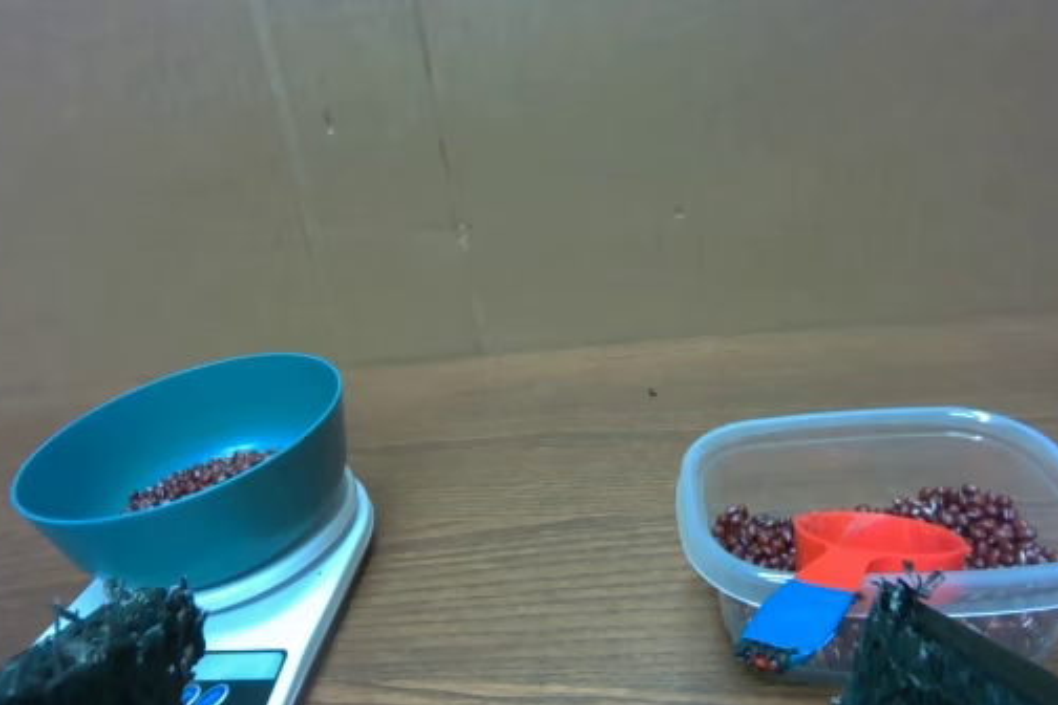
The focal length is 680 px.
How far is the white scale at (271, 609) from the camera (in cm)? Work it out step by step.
Physical size ≈ 6.4 cm
Opposite edges: (208, 587), (325, 641)
Size in pixels = √((325 − 208)² + (641 − 587)²) = 129 px
Depth = focal length × physical size ÷ size in pixels = 680 × 6.4 ÷ 129 = 33.7 cm
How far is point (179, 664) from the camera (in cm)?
9.0
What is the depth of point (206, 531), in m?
0.31
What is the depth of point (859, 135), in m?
0.53
